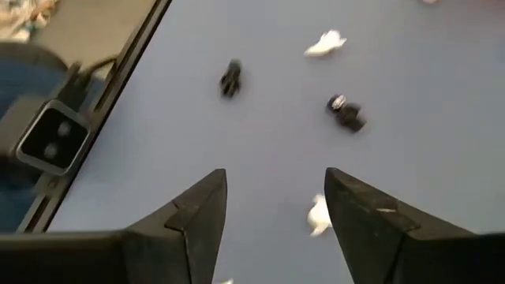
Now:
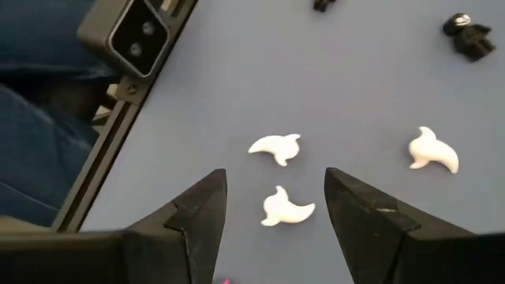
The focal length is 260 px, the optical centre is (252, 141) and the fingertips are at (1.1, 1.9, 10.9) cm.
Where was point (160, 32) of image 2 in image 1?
[77, 131]
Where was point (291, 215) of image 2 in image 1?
out of view
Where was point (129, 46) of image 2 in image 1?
[43, 148]
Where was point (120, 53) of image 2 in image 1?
[34, 156]
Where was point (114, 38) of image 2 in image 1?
[24, 145]
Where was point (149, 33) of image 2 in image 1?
[65, 134]
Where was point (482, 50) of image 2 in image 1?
[358, 124]
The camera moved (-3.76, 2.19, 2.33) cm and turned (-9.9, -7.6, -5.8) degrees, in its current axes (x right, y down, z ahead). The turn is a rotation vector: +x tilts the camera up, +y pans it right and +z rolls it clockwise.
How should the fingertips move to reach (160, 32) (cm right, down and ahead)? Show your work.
Match in image 1: (77, 131)
Lens distortion: small
Corrected for the turn = (77, 131) rotated by (9.9, 7.6, 5.8) degrees = (123, 72)
Shift in y = 72 − 32 = 40 px
Pixels from centre = 72 − 141 = -69 px
Depth = (focal length × move down − pixels from centre × move ahead) / shift = (260 × 2.19 − (-69) × 2.33) / 40 = (569.4 − (-160.77)) / 40 = 730.17 / 40 = 18.3 cm
Right of the camera = (x − centre x) × depth / focal length = (160 − 252) × 18.3 / 260 = -6.5 cm
Down from the camera = (y − centre y) × depth / focal length = (32 − 141) × 18.3 / 260 = -7.7 cm
From the fingertips = (right, down, depth) − fingertips = (-6.5, -7.7, 18.3) − (1.1, 1.9, 10.9) = (-7.6, -9.6, 7.4) cm
Is that point where the fingertips would close? no
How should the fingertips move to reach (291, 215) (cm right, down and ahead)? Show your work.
Match in image 1: out of view, so can't triangulate
Estimated depth ≈ 16.1 cm
Right of the camera = (x − centre x) × depth / focal length = (291 − 252) × 16.1 / 260 = 2.4 cm
Down from the camera = (y − centre y) × depth / focal length = (215 − 141) × 16.1 / 260 = 4.6 cm
From the fingertips = (right, down, depth) − fingertips = (2.4, 4.6, 16.1) − (1.1, 1.9, 10.9) = (1.3, 2.7, 5.2) cm
Is that point where the fingertips would close? no
